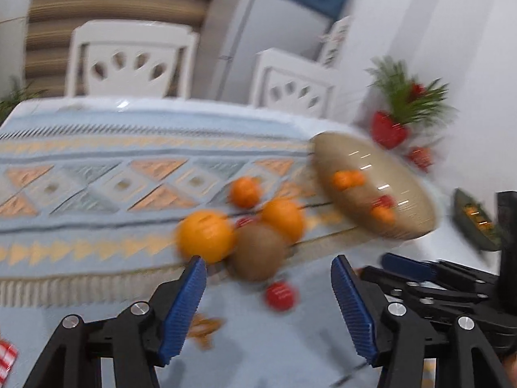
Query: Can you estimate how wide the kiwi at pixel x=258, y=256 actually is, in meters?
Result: 0.050 meters
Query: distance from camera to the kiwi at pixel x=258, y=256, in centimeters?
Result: 22.6 centimeters
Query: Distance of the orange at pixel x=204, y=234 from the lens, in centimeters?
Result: 22.5 centimeters
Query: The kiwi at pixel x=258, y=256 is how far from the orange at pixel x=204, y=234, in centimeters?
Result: 5.4 centimeters
